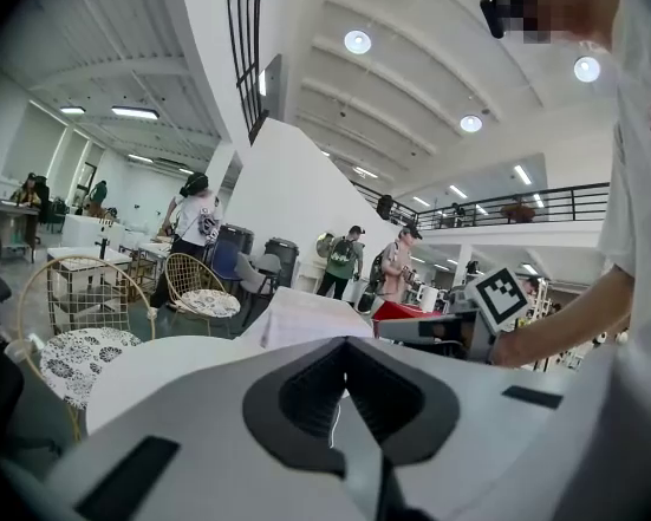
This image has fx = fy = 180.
Question: Checking: how far is the spot at pixel column 404, row 175 from my camera right now (m)?
Answer: approx. 6.98 m

Question: Compute the depth of the spot at pixel column 223, row 317 in camera coordinates. (in m)
Answer: approx. 1.04 m

Question: What distance is the spot at pixel column 338, row 316 from the camera at (m)?
Answer: approx. 1.17 m

Question: Can you tell how far the spot at pixel column 313, row 254 is from the camera (m)?
Answer: approx. 3.76 m

Question: Estimate the distance that separates the spot at pixel column 266, row 209 and the spot at pixel column 232, row 261. (in m)
Answer: approx. 1.61 m

Question: Less than 5.5 m between the lens and the spot at pixel column 266, row 209?
Answer: yes

